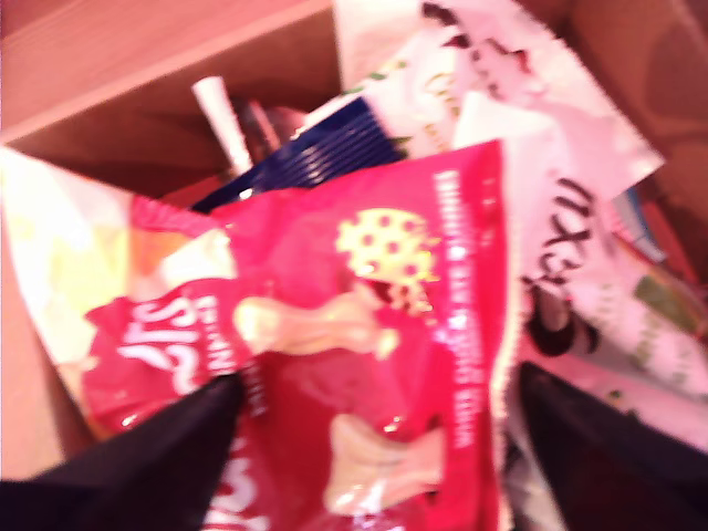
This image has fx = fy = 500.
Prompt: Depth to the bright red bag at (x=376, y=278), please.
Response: 11.2 cm

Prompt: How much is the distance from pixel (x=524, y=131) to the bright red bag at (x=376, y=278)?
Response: 5.6 cm

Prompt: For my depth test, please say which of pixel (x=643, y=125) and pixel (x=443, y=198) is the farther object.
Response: Pixel (x=643, y=125)

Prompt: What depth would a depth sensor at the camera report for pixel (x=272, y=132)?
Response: 14.7 cm

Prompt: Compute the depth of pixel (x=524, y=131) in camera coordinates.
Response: 12.8 cm

